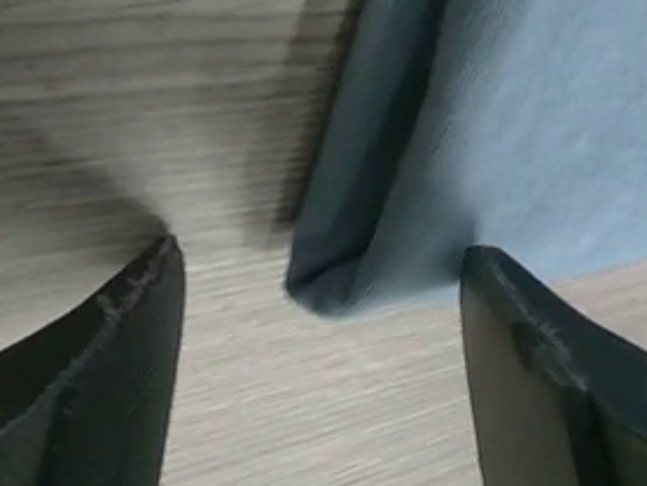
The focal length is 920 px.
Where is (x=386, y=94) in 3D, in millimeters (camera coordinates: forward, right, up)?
(144, 10, 24)

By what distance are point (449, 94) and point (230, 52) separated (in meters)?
0.04

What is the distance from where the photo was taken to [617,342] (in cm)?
10.1

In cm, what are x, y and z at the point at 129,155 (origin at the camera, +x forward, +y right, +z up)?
(13.4, -2.8, 1.3)

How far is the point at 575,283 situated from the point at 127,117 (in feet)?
0.49

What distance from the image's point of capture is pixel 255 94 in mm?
139

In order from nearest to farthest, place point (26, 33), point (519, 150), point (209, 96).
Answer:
point (26, 33)
point (209, 96)
point (519, 150)

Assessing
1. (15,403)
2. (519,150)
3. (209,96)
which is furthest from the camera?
(519,150)

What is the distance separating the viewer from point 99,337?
4.00 inches

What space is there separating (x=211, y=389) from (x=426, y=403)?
0.07m

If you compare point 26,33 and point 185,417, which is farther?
point 185,417

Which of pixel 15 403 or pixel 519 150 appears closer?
pixel 15 403

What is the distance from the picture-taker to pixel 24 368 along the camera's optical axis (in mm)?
94

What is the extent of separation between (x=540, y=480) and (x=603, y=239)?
12.3 centimetres

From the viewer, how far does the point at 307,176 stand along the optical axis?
6.21 inches

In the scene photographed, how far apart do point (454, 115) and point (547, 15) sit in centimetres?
2.2

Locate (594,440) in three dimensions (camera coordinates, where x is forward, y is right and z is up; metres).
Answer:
(0.077, 0.022, -0.016)

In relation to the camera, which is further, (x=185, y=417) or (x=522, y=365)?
(x=185, y=417)

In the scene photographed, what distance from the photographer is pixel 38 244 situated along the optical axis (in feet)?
0.45

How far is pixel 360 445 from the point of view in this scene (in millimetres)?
232

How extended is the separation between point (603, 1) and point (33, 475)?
121mm

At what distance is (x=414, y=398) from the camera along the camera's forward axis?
23.2 cm

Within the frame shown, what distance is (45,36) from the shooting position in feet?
0.38
